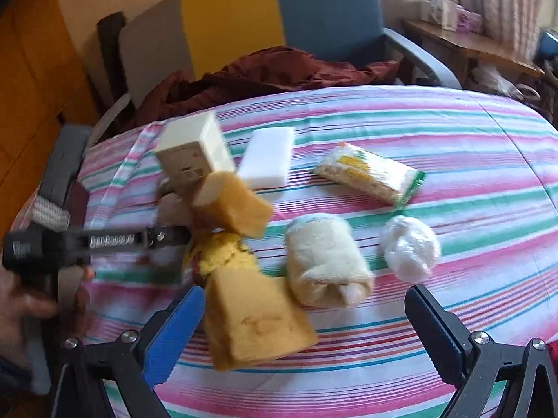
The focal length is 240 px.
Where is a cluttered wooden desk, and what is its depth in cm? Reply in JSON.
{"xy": [474, 46], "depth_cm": 53.5}
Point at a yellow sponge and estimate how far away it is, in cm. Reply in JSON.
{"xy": [259, 324], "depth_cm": 13.0}
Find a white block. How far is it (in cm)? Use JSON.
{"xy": [268, 156], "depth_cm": 27.2}
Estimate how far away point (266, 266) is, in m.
0.209
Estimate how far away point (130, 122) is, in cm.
53.2
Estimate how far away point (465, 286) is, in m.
0.168
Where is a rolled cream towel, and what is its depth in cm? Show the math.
Pixel: (325, 261)
Endpoints: (285, 263), (364, 258)
Size in the image = √((364 - 285)² + (263 - 258)²) = 79 px
True size ≈ 5.7 cm
Distance from the camera = focal length × true size / size in the image = 240 × 5.7 / 79 = 17.3 cm
